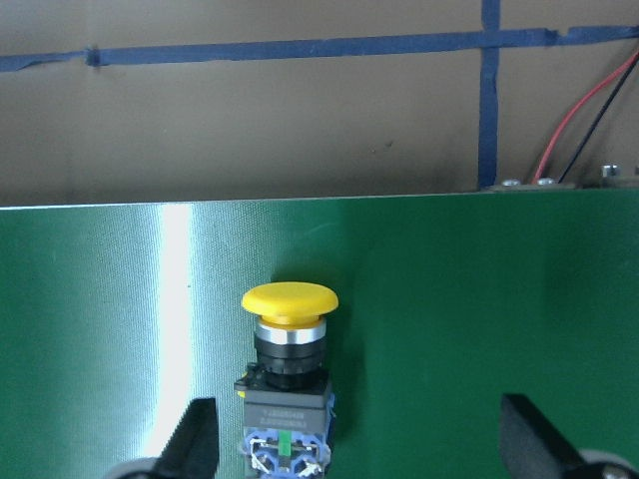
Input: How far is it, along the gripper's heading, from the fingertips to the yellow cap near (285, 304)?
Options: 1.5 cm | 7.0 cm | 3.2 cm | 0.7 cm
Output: 3.2 cm
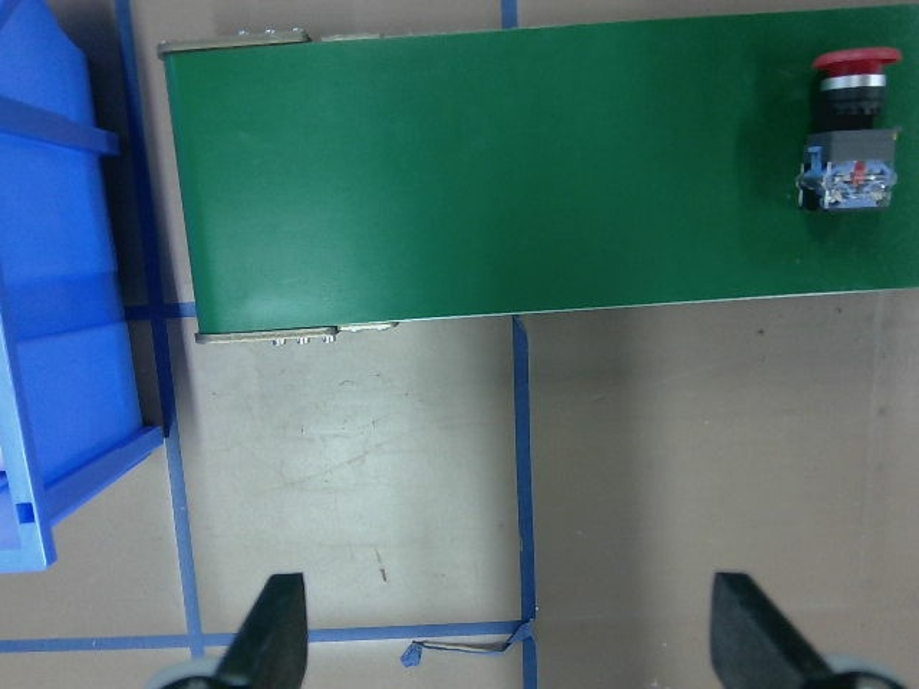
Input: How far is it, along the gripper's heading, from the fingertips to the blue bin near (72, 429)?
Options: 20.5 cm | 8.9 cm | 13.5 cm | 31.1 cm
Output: 20.5 cm
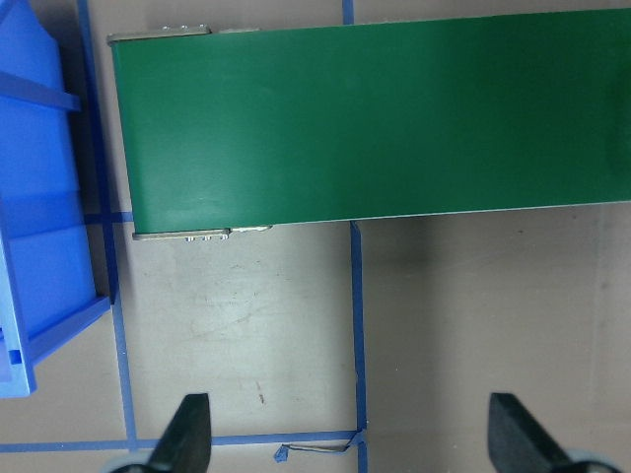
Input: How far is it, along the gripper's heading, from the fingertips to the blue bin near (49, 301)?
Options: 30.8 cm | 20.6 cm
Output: 20.6 cm
